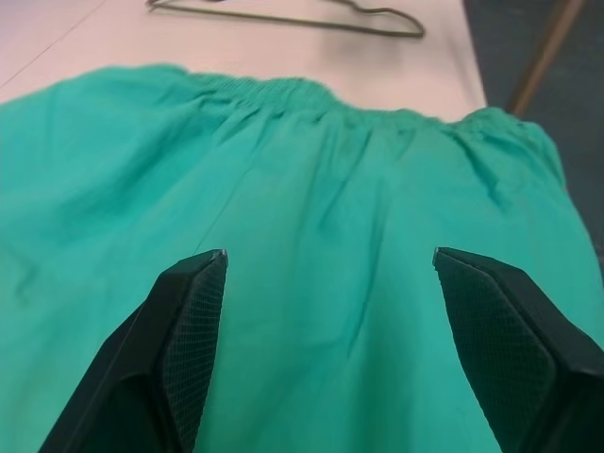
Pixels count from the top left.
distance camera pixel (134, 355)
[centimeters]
6.1
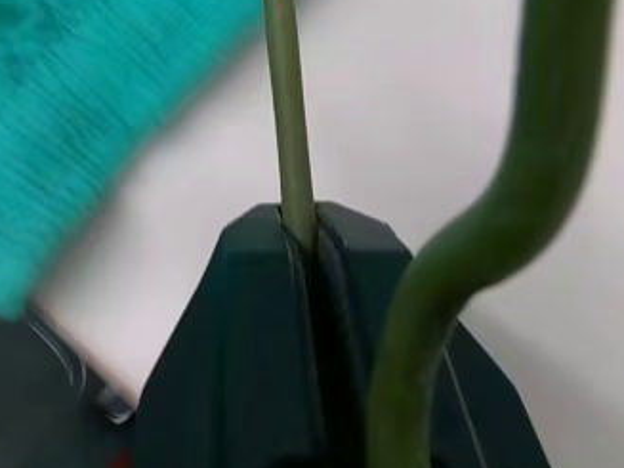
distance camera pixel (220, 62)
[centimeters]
13.5
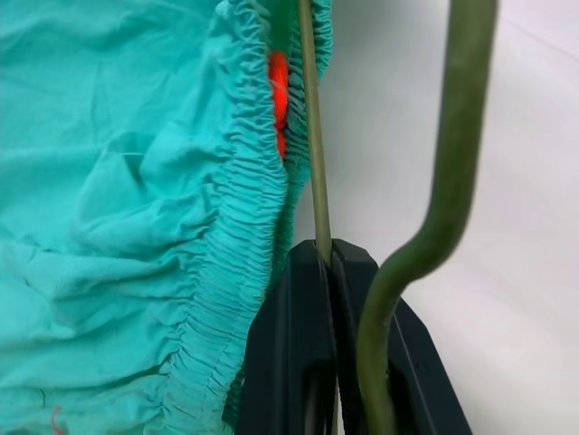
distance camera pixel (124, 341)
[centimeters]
9.5
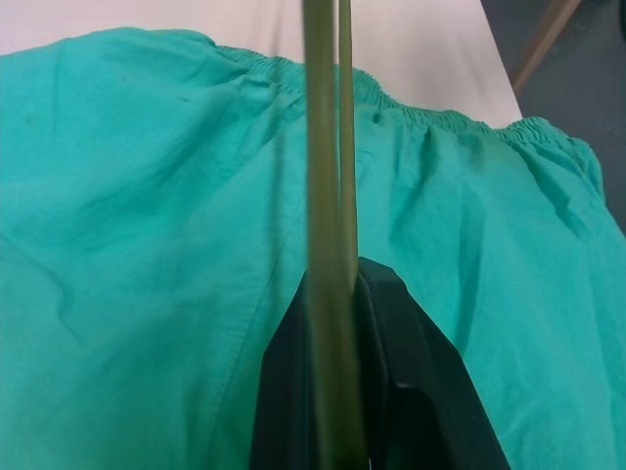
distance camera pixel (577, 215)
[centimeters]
19.0
